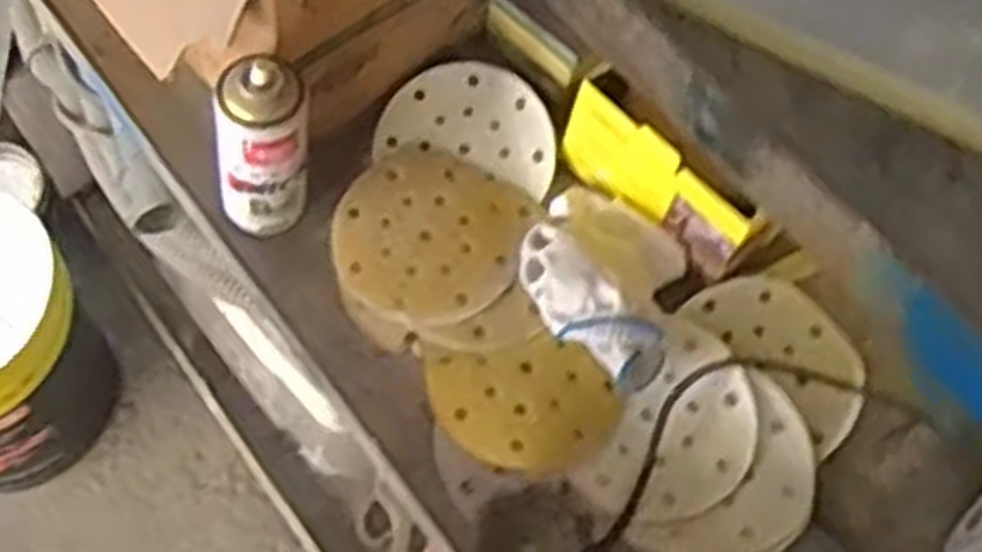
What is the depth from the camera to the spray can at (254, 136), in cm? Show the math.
Edge pixels: (255, 55), (269, 238)
Real span across the view ≈ 13.2 cm
Span in the image = sqrt((269 - 255)^2 + (238 - 55)^2) = 184 px
Focal length ≈ 1190 px
Depth = focal length * real span / span in the image = 1190 * 13.2 / 184 = 85.4 cm
